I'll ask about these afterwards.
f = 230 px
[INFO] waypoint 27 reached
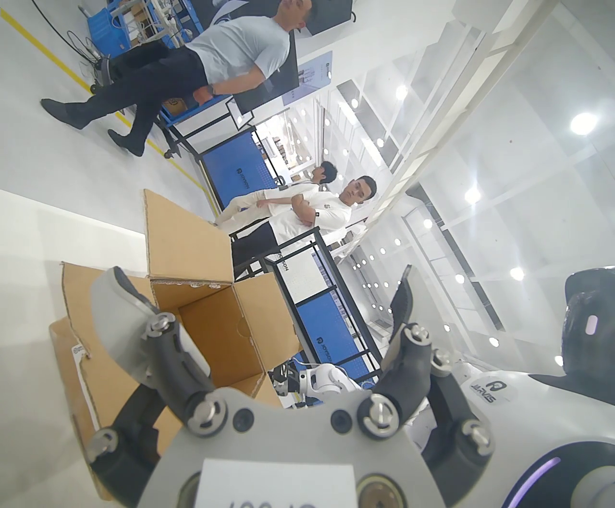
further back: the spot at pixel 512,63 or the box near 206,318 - the spot at pixel 512,63
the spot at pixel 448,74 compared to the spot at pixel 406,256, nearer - the spot at pixel 448,74
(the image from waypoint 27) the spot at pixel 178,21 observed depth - 215 cm
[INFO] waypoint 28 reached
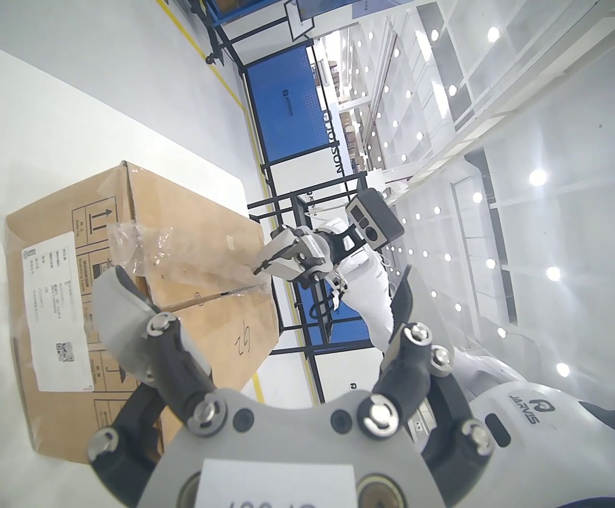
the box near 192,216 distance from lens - 23 cm
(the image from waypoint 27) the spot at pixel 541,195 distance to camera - 367 cm
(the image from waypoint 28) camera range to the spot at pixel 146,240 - 17 cm
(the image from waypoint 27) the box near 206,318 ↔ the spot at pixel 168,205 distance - 32 cm
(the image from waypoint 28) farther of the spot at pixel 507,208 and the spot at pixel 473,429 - the spot at pixel 507,208
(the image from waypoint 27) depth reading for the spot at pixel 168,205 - 34 cm
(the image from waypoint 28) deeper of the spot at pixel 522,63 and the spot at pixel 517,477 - the spot at pixel 522,63
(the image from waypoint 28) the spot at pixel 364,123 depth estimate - 508 cm
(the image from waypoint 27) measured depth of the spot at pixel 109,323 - 8 cm
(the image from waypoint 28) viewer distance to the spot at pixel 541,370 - 398 cm
